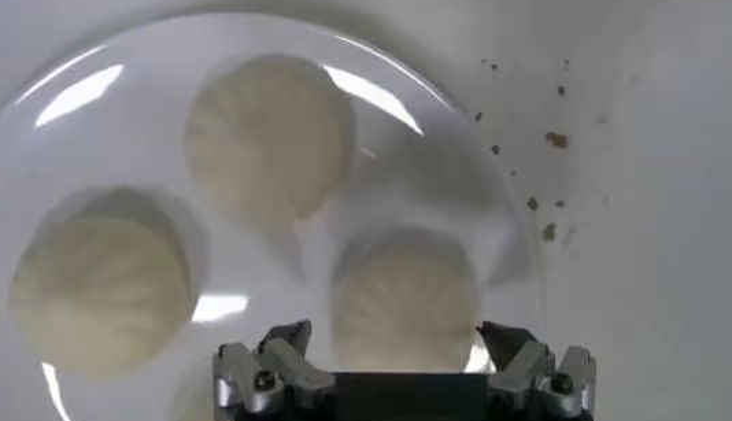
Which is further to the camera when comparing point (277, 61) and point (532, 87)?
point (532, 87)

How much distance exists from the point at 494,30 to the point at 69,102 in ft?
0.778

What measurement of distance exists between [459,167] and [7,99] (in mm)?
250

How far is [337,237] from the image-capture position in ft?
0.849

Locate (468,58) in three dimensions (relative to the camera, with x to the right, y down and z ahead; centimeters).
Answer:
(6.1, -9.1, 27.0)

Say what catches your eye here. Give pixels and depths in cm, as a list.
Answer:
- plate [15,148]: 22.8 cm

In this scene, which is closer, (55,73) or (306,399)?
(306,399)

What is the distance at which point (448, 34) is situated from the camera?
269 mm

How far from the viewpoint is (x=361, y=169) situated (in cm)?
25.6

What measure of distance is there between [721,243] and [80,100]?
15.29 inches

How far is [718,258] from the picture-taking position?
284 mm

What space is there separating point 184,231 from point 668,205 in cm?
29.6

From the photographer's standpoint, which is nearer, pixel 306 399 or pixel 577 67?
pixel 306 399

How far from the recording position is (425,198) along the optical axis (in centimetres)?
25.6

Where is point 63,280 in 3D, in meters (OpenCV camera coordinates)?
(-0.135, 0.031, 0.201)

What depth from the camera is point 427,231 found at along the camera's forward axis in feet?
0.850

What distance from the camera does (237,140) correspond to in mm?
222

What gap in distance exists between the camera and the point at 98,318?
0.202 m
